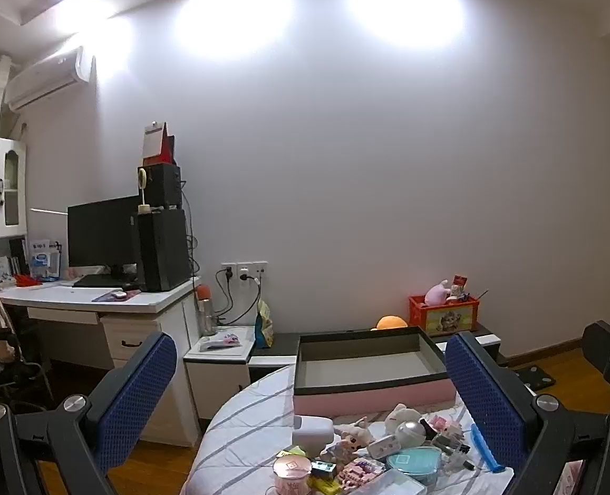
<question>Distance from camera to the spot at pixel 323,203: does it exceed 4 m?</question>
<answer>No.</answer>
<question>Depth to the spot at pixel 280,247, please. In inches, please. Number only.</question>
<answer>65.6</answer>
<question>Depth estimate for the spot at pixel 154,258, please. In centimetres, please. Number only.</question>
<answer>135.2</answer>
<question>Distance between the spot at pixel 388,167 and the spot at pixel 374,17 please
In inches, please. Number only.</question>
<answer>36.5</answer>
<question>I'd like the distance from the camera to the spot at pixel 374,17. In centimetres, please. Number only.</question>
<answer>151.2</answer>
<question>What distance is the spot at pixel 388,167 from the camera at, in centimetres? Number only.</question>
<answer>160.4</answer>
